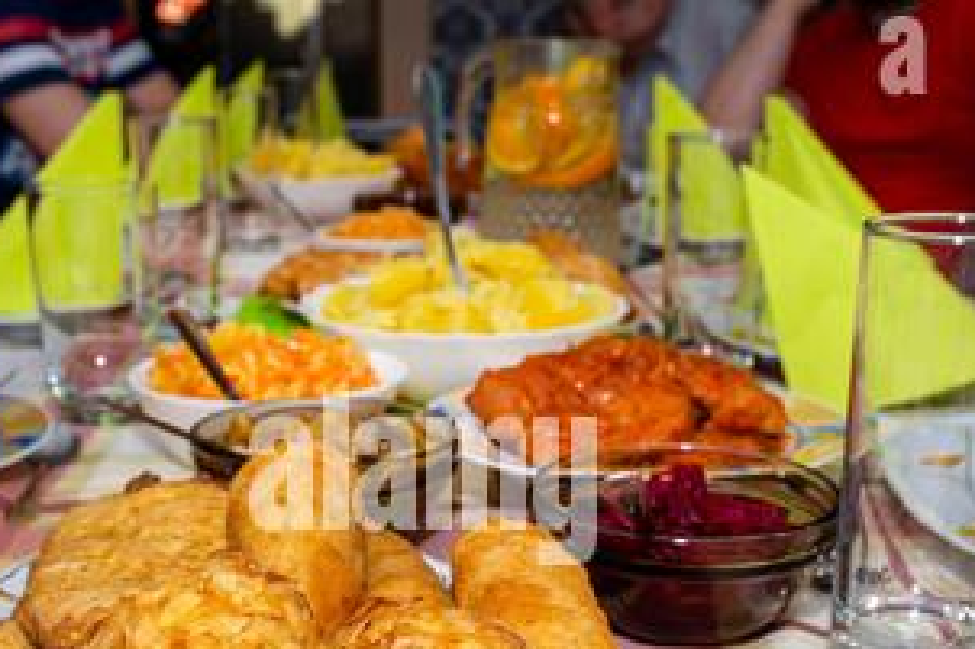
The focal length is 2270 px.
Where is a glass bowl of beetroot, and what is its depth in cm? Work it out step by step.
Pixel: (692, 537)
Edges: (537, 511), (831, 547)
Size in the image = √((831 − 537)² + (547 − 511)²) = 296 px
Real size ≈ 12.8 cm
Depth = focal length × real size / size in the image = 2270 × 12.8 / 296 = 98.2 cm
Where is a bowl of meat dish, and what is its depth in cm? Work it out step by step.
Pixel: (615, 405)
Edges: (437, 408), (786, 401)
Size in the image = √((786 − 437)² + (408 − 401)²) = 349 px
Real size ≈ 17.6 cm
Depth = focal length × real size / size in the image = 2270 × 17.6 / 349 = 114.5 cm
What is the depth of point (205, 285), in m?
1.646
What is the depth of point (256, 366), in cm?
123.9
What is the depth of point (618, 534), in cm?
96.9
